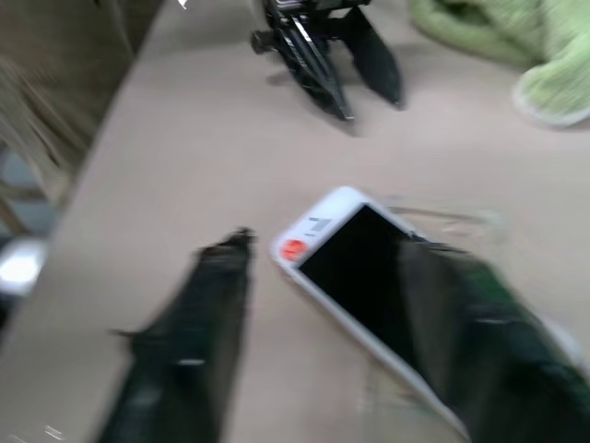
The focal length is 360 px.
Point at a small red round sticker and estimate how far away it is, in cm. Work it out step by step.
Location: (293, 248)
Edge pixels: (284, 258), (301, 241)
Apparent span = sqrt((301 - 284)^2 + (258 - 241)^2) = 24 px
True span ≈ 1.2 cm
Depth = focal length * true span / apparent span = 360 * 1.2 / 24 = 18.0 cm
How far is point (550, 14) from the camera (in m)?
0.212
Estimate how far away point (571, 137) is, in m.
0.219
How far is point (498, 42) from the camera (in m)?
0.247
